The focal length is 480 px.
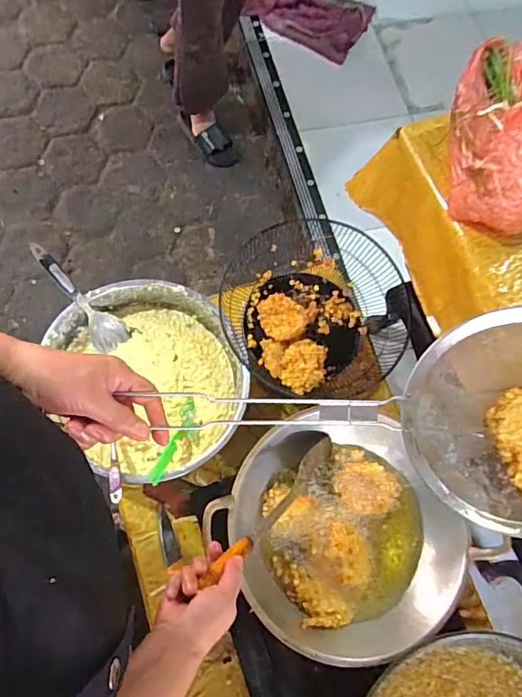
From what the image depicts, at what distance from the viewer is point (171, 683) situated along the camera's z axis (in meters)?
0.390

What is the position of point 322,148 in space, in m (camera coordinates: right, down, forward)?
(0.189, -0.635, 1.650)

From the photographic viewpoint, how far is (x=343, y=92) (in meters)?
1.701

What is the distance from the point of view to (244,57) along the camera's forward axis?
1734 mm

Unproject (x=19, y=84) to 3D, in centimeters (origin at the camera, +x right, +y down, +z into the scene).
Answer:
(-82.7, -88.4, 163.0)

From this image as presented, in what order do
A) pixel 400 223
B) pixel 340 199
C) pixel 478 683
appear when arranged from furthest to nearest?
pixel 340 199 → pixel 400 223 → pixel 478 683

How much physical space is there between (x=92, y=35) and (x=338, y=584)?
76.32 inches

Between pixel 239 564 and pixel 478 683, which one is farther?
pixel 478 683

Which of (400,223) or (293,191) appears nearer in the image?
(400,223)

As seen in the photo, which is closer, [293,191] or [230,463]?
[230,463]

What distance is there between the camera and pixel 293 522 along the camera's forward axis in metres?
0.771

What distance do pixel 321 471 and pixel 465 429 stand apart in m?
0.333

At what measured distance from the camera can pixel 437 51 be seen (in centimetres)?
183.1

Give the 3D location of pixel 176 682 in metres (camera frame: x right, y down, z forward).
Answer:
(-0.075, 0.298, 0.393)

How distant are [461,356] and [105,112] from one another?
1.578 m

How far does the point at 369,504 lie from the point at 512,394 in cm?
36.6

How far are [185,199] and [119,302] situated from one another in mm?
741

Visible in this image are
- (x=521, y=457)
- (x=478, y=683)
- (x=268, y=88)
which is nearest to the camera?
(x=521, y=457)

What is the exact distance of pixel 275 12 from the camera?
1.771 metres

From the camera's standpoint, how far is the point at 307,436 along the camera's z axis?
2.619ft

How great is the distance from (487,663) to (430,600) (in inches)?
4.79

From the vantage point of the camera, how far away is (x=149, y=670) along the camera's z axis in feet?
1.281

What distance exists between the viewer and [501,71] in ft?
2.465
